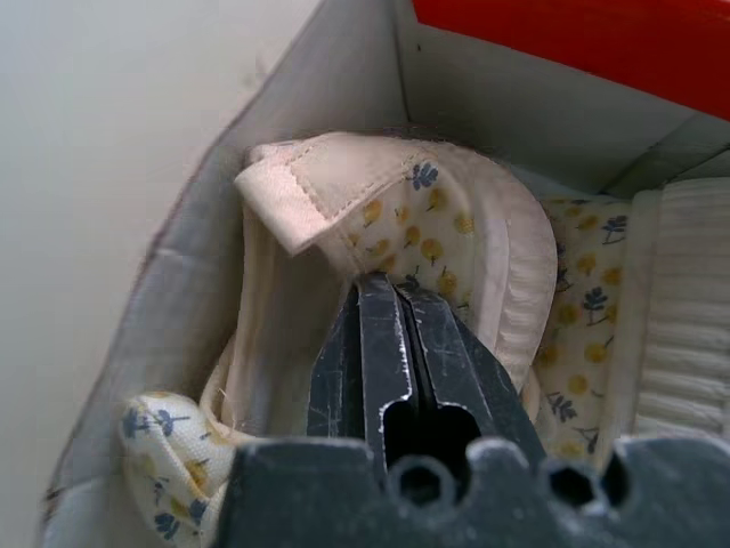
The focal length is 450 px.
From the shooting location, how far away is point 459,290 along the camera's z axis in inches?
3.80

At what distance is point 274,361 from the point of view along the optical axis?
10.7cm

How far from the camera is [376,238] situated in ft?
0.324

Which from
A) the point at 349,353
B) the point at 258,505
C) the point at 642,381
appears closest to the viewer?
the point at 258,505

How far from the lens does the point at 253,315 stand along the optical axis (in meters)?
0.104

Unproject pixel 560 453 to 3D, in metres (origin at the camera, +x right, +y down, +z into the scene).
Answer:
(0.046, 0.041, 0.102)

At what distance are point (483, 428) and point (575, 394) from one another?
6.0cm

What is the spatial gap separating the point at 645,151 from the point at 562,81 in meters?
0.027

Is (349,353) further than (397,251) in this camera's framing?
No

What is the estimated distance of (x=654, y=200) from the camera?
10.8 cm

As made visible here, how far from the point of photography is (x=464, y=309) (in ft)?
0.313

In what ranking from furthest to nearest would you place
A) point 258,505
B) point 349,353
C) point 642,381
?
point 642,381 > point 349,353 > point 258,505

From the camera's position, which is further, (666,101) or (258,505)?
(666,101)

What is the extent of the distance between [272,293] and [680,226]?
9.3 centimetres

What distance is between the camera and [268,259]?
0.331 ft

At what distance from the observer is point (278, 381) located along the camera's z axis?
4.25 inches

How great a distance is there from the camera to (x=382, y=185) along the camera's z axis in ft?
0.317

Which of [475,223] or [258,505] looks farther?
[475,223]

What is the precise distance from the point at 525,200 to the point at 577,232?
2.5 centimetres

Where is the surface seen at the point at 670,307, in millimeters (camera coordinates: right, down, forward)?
(66, 7, 95)

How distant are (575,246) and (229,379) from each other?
91mm

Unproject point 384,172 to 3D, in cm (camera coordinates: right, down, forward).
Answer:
(0.5, -2.2, 9.7)

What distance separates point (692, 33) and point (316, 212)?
0.074 meters
